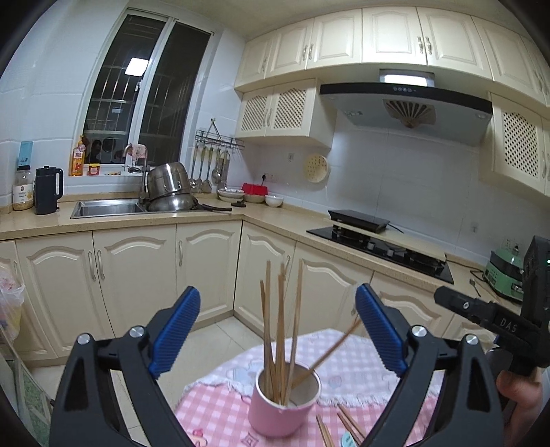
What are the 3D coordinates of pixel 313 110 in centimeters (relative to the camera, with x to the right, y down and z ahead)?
(23.2, -75.6, 117.9)

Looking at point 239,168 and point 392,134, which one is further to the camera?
point 239,168

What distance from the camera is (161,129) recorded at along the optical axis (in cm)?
128.4

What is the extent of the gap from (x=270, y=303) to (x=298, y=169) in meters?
1.055

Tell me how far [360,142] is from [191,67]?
1448 millimetres

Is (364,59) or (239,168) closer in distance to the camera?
(364,59)

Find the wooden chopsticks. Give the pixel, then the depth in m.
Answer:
(280, 330), 0.250 m

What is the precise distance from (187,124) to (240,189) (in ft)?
2.498

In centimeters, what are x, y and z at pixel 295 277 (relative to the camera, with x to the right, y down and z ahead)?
(9.1, 24.2, 105.2)

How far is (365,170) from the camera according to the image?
1307 millimetres

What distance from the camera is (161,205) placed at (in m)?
1.030

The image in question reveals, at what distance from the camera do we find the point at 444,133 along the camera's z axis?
876 millimetres

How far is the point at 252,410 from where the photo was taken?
0.203m

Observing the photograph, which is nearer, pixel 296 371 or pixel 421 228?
pixel 296 371

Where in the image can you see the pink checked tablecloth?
[220,413]

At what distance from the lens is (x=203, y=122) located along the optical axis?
1425 millimetres

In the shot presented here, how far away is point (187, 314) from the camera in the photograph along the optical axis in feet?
0.308

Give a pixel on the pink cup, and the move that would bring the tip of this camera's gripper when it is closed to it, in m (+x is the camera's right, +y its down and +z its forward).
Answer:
(280, 409), offset (0.004, 0.157, 0.035)

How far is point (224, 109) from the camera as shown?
1515 millimetres

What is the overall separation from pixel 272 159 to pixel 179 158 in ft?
2.651
